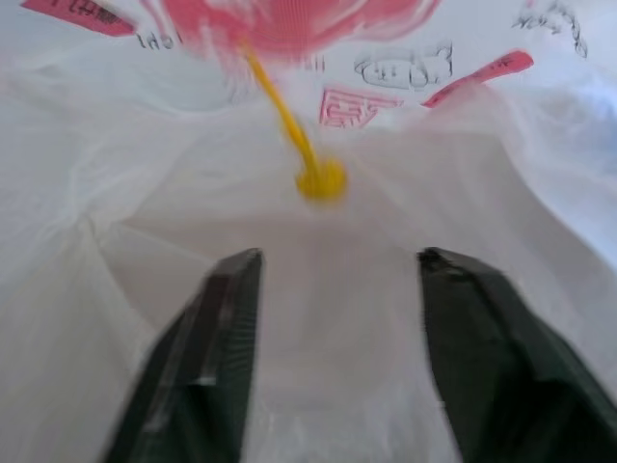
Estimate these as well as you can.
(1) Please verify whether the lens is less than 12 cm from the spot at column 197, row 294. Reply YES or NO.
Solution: YES
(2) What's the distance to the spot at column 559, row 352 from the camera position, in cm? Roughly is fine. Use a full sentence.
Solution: The spot at column 559, row 352 appears at a camera distance of 6 cm.
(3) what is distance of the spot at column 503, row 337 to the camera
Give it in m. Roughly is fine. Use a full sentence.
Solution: The depth of the spot at column 503, row 337 is 0.06 m.
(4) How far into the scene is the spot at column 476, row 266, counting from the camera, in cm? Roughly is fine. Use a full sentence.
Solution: Along the camera's viewing axis, the spot at column 476, row 266 is 8 cm out.
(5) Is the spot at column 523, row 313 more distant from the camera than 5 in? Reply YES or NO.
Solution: NO
